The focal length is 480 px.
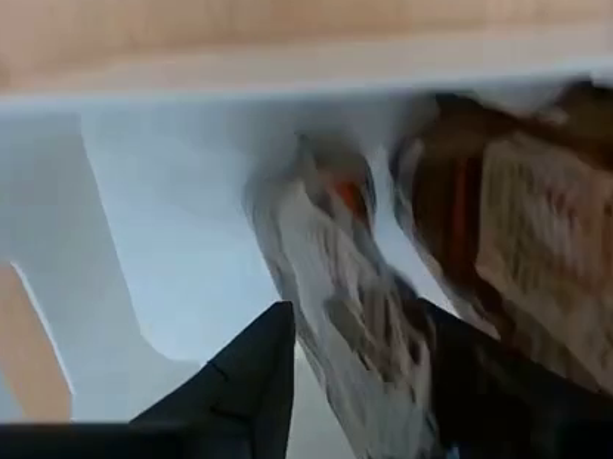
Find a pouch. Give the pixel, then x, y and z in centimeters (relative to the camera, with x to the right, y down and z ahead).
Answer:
[337,294], at (0.6, 1.4, 10.1)

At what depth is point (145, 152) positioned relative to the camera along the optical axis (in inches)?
6.00

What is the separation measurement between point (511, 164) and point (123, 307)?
147 mm

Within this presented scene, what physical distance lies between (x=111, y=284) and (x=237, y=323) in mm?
50

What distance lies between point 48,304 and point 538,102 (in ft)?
0.61

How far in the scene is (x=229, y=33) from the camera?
0.14m

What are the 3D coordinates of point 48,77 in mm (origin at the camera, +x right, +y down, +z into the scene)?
(-78, -46, 142)

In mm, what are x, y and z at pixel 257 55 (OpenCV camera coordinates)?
(-14, -51, 140)

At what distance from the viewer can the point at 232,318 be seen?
0.614 feet

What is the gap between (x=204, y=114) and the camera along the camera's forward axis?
147 mm

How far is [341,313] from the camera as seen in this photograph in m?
0.10

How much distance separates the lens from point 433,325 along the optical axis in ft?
0.28

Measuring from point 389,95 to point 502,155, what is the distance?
0.164 feet

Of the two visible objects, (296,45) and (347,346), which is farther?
(296,45)

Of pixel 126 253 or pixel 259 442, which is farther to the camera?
pixel 126 253

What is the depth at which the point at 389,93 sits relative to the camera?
0.15 metres

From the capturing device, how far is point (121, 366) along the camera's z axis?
0.657ft

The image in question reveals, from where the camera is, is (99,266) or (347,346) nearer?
(347,346)
